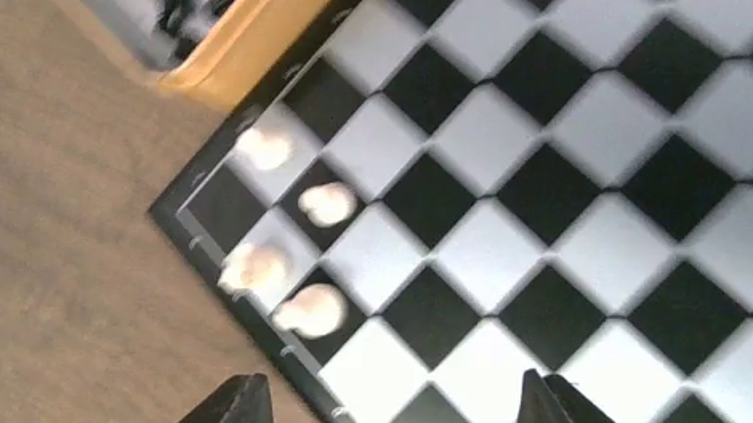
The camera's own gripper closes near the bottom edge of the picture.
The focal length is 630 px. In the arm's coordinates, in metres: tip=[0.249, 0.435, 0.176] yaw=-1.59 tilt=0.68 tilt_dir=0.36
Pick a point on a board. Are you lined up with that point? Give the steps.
Board: at (606, 111)
Spot straight below the gripper: (505, 351)
Gap right in the image ≈ 0.040 m
Gap up in the image ≈ 0.087 m
Image right, in the arm's axes = (cos(yaw), sin(yaw)) = (cos(-1.59), sin(-1.59)) = (-0.019, -1.000)
Image up, in the arm's axes = (-sin(yaw), cos(yaw)) = (1.000, -0.019)
Move = gap right · image right + gap up · image up = 0.040 · (-0.019, -1.000) + 0.087 · (1.000, -0.019) = (0.086, -0.042) m
Target = tip + move = (0.249, 0.435) + (0.086, -0.042) = (0.335, 0.393) m
Length of the move = √(0.086² + (-0.042)²) = 0.096 m
Lined up (within 0.02 m)? 0.096 ≥ 0.02, so no
